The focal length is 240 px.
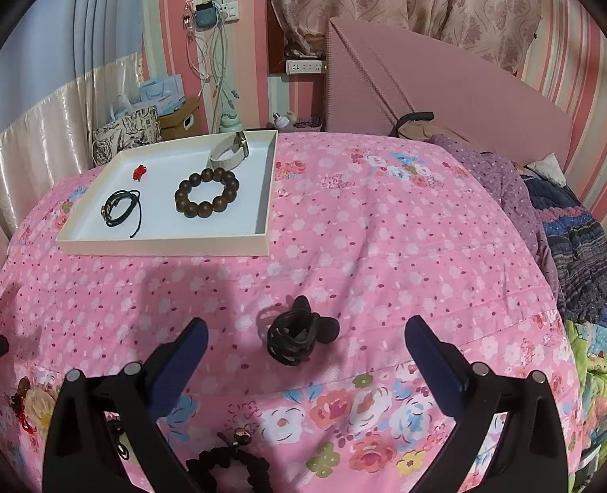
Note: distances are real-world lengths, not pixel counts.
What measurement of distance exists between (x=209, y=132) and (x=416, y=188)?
101.9cm

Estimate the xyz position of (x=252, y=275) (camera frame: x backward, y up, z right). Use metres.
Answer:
(-0.241, -0.029, -0.051)

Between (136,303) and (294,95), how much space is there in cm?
102.1

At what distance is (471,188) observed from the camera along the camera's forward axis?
34.9 cm

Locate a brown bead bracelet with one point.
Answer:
[206, 193]

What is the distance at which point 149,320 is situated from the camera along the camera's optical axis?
20.0cm

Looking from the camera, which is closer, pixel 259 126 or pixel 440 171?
pixel 440 171

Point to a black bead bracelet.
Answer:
(229, 474)

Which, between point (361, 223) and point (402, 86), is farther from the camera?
point (402, 86)

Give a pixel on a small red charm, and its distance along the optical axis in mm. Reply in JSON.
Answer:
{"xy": [139, 172], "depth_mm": 346}

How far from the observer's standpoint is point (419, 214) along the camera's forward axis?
292mm

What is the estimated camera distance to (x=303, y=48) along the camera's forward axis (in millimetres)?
755

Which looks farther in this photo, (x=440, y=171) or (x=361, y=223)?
(x=440, y=171)

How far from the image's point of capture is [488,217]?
0.30 meters

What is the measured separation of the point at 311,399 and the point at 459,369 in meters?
0.14

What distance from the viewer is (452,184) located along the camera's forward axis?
350 millimetres

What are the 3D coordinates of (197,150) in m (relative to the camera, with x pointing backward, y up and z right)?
(-0.390, 0.174, -0.193)

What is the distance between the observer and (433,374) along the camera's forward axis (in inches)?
2.89

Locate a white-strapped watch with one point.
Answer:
(229,153)

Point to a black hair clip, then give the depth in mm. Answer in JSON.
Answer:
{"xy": [296, 335], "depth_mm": 176}

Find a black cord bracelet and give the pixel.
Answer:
(120,207)

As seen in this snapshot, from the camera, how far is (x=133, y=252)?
0.790 ft

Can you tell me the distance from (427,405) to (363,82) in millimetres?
997
